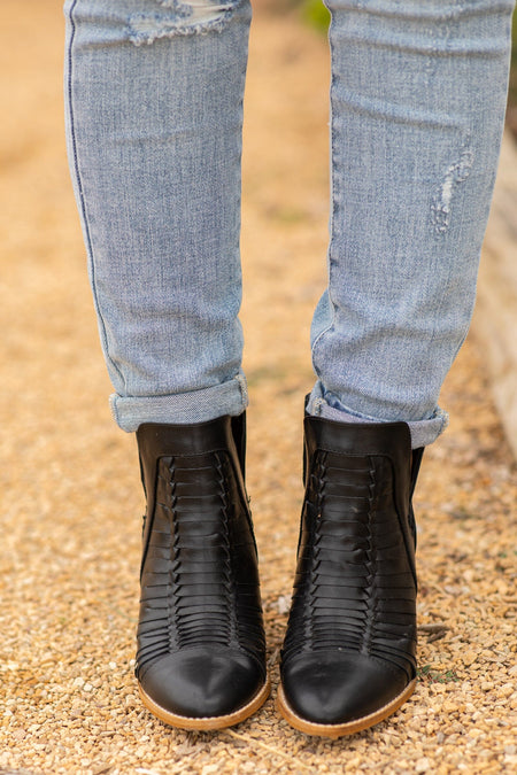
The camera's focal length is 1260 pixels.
how long is the thing, the bootie toe cap at <202, 683>
(Unit: cm) Leave out the unit.
8.8

19 centimetres of clearance, enough for the leather upper at <353, 574>?
Yes.

Please estimate the real-world length of the rounded toe at <340, 687>, taking its longest visible dimension. (Unit: cm) Leave out the unit.
8.7

